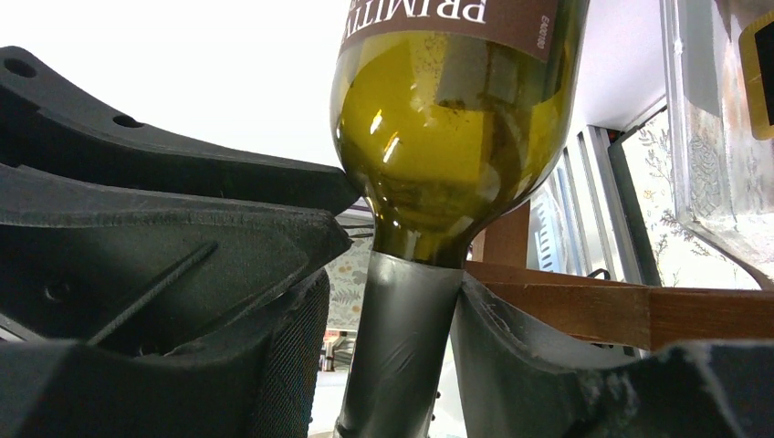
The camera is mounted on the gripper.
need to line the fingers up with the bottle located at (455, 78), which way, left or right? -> That's right.
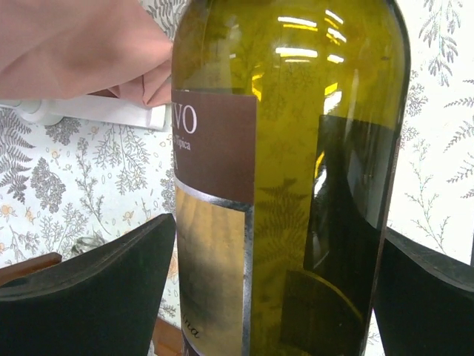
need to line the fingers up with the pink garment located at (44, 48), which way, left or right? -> That's left.
